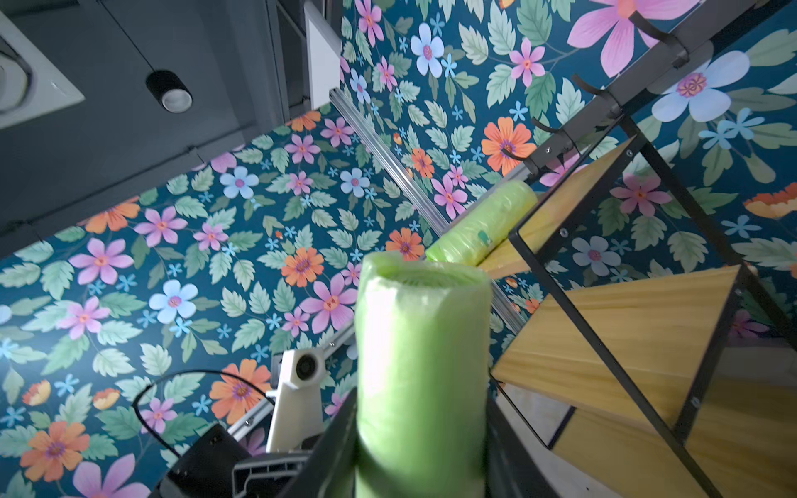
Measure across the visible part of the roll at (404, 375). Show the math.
Physical size ~ 3.5 cm
Opposite edges: (357, 374), (489, 378)
Size in pixels = sqrt((489 - 357)**2 + (378 - 374)**2) = 132 px
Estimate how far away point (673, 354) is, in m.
0.269
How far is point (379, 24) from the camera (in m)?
0.602
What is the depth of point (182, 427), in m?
0.548
